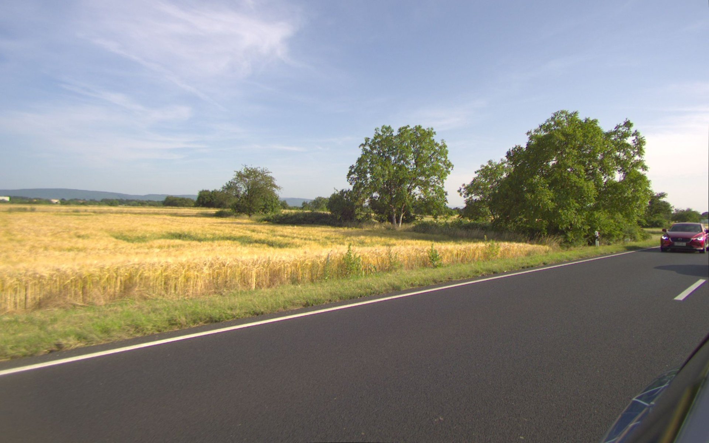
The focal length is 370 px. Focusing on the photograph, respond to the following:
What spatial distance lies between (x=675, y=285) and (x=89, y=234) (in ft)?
85.5

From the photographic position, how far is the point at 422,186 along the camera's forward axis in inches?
1498

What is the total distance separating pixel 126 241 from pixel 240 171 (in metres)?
41.2

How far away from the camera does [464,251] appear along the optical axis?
1533 cm

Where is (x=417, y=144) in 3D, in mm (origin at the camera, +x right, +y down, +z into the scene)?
(7570, -7799, 40914)

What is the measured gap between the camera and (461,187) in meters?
44.2

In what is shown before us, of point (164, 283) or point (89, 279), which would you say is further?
point (164, 283)

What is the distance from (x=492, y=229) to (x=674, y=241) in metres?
15.2

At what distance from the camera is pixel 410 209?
38722 mm

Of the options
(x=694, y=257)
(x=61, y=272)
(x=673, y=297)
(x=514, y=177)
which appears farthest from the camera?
(x=514, y=177)

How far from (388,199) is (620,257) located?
2411 centimetres

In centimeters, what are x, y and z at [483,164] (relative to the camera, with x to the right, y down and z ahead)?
(1512, -576, 4142)

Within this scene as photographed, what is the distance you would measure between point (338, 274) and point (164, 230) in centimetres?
2187

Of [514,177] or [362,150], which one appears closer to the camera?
[514,177]

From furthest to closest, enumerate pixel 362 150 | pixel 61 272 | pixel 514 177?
pixel 362 150, pixel 514 177, pixel 61 272

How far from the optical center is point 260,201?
6199cm

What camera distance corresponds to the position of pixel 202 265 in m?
8.84

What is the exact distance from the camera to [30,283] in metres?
7.00

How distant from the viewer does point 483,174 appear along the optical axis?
39966 mm

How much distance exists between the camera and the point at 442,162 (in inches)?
1595

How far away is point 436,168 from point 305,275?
27885 millimetres

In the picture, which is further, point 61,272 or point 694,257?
point 694,257

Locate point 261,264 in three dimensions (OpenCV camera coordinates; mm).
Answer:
(-2360, 1213, 9794)
